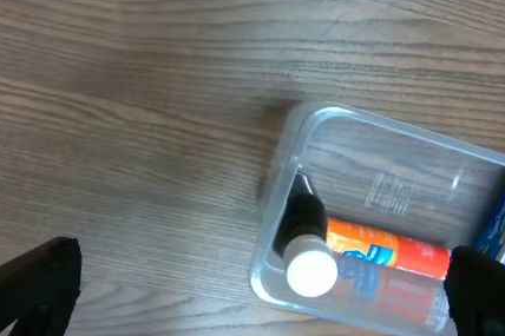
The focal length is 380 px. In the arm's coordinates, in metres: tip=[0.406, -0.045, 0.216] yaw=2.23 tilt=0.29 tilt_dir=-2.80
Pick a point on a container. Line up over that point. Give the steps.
Container: at (406, 180)
Spot straight below the gripper: (236, 117)
Gap right in the picture ≈ 0.151 m
Gap up in the picture ≈ -0.057 m
Picture right, in the arm's axes = (cos(yaw), sin(yaw)) = (cos(2.23), sin(2.23)) = (-0.612, 0.790)
Picture up, in the arm's axes = (-sin(yaw), cos(yaw)) = (-0.790, -0.612)
Move = gap right × picture right + gap up × picture up = 0.151 × (-0.612, 0.790) + (-0.057) × (-0.790, -0.612) = (-0.047, 0.154) m
Target = tip + move = (0.406, -0.045) + (-0.047, 0.154) = (0.359, 0.109) m
Distance to move = √((-0.047)² + 0.154²) = 0.161 m
Lined up already (within 0.02 m)? 0.161 ≥ 0.02, so no
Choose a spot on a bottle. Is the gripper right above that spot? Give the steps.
Bottle: at (301, 248)
Spot straight below the gripper: (236, 117)
Gap right in the picture ≈ 0.035 m
Gap up in the picture ≈ -0.060 m
Picture right, in the arm's axes = (cos(yaw), sin(yaw)) = (cos(2.23), sin(2.23)) = (-0.612, 0.790)
Picture up, in the arm's axes = (-sin(yaw), cos(yaw)) = (-0.790, -0.612)
Move = gap right × picture right + gap up × picture up = 0.035 × (-0.612, 0.790) + (-0.060) × (-0.790, -0.612) = (0.026, 0.064) m
Target = tip + move = (0.406, -0.045) + (0.026, 0.064) = (0.432, 0.019) m
Distance to move = √(0.026² + 0.064²) = 0.069 m
Lined up (within 0.02 m)? 0.069 ≥ 0.02, so no
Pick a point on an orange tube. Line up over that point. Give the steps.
Orange tube: at (367, 243)
Spot straight below the gripper: (236, 117)
Gap right in the picture ≈ 0.107 m
Gap up in the picture ≈ -0.100 m
Picture right, in the arm's axes = (cos(yaw), sin(yaw)) = (cos(2.23), sin(2.23)) = (-0.612, 0.790)
Picture up, in the arm's axes = (-sin(yaw), cos(yaw)) = (-0.790, -0.612)
Move = gap right × picture right + gap up × picture up = 0.107 × (-0.612, 0.790) + (-0.100) × (-0.790, -0.612) = (0.014, 0.146) m
Target = tip + move = (0.406, -0.045) + (0.014, 0.146) = (0.420, 0.101) m
Distance to move = √(0.014² + 0.146²) = 0.147 m
Lined up already (within 0.02 m)? 0.147 ≥ 0.02, so no
